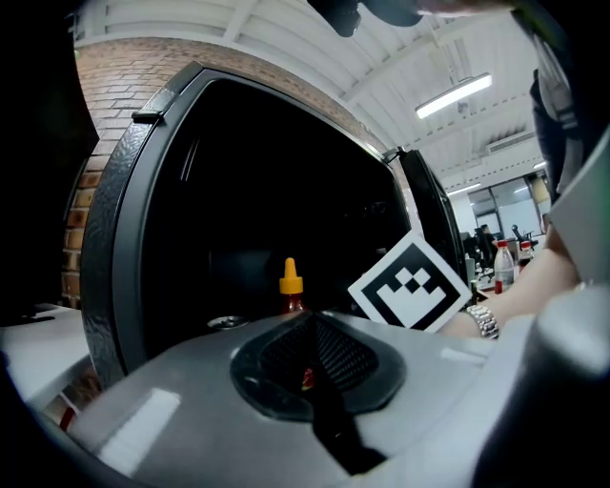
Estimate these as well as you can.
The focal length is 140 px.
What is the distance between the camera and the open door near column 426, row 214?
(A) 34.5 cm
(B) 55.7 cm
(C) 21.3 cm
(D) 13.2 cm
C
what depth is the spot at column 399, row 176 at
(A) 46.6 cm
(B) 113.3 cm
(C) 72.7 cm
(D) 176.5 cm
D
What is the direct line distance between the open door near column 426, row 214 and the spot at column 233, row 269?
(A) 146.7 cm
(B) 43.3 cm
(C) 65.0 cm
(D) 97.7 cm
B
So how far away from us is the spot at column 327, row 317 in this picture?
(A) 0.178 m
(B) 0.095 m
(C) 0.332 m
B
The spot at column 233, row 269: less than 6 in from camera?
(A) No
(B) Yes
A
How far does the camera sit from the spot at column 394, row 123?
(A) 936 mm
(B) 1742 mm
B
